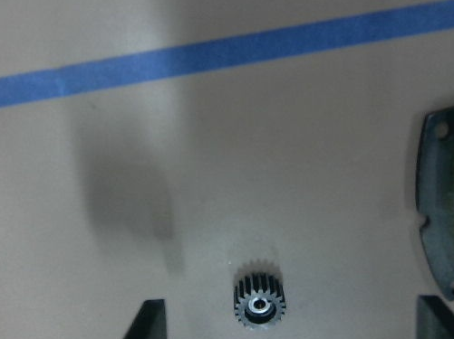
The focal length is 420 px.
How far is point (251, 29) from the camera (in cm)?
14.5
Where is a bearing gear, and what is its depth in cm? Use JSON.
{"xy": [258, 293], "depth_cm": 17.1}
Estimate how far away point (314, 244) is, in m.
0.18
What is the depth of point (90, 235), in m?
0.17
